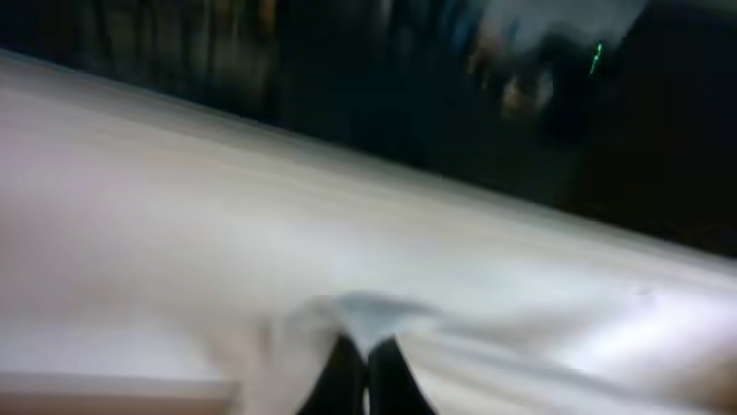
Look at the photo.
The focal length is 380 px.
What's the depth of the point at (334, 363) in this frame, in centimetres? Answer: 7.1 centimetres.
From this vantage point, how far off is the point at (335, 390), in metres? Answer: 0.062 metres.
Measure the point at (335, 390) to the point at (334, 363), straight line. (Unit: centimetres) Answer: 0.9 centimetres.
